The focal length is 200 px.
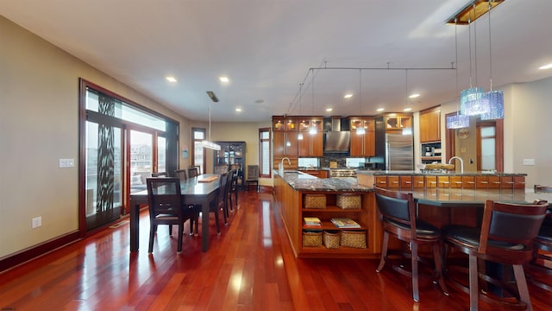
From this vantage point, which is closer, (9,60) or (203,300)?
(203,300)

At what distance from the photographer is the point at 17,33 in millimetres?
2211

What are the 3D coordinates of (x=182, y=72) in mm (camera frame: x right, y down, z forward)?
(-1584, -1394, 3305)

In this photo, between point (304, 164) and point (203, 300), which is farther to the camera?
point (304, 164)

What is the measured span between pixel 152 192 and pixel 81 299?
113 centimetres

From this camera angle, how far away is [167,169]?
235 inches

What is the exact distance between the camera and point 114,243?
2.83 meters

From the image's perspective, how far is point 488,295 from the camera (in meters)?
1.67

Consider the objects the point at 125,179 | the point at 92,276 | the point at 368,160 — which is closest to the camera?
the point at 92,276

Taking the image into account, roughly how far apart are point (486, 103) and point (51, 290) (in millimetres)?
4659

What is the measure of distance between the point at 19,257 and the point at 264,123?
20.5 ft

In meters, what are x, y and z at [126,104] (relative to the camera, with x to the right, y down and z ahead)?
(-3.09, -1.04, 4.03)

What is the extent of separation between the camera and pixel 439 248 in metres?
1.79

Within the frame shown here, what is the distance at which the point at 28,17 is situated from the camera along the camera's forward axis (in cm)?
205

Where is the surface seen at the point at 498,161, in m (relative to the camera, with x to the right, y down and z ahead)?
(4.64, 0.14, 4.08)

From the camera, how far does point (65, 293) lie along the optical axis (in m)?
1.76

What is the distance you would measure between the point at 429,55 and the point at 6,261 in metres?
5.75

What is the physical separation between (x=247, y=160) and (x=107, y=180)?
440 centimetres

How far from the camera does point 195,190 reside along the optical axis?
2861 mm

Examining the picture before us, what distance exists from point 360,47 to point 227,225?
349 centimetres

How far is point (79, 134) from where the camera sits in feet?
9.66

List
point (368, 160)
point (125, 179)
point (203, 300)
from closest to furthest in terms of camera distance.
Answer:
point (203, 300) → point (125, 179) → point (368, 160)

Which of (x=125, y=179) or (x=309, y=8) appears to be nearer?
(x=309, y=8)
